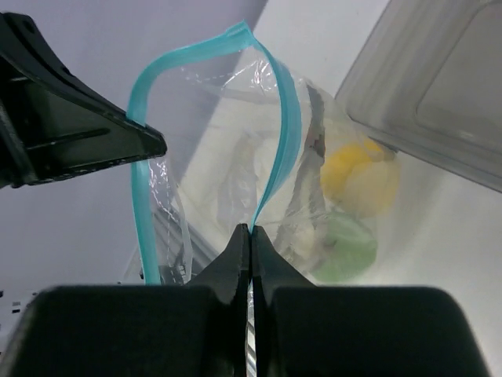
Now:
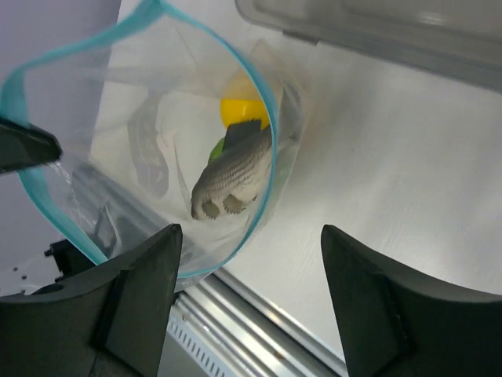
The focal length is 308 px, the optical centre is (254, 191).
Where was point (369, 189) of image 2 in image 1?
[426, 269]
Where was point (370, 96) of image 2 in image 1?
[432, 193]
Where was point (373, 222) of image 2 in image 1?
hidden
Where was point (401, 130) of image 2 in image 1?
[458, 224]
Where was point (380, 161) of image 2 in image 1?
[437, 247]
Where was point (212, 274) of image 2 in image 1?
hidden
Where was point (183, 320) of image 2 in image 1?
hidden
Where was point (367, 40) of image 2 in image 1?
[433, 150]
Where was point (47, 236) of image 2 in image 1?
[118, 264]
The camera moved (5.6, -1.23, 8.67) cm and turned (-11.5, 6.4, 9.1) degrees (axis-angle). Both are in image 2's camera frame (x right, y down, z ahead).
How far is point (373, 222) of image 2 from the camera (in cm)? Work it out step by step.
In image 1: hidden, so can't triangulate
Depth ≈ 32.2 cm
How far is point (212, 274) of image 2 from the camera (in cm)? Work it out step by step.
In image 1: hidden, so can't triangulate
Depth ≈ 46.1 cm
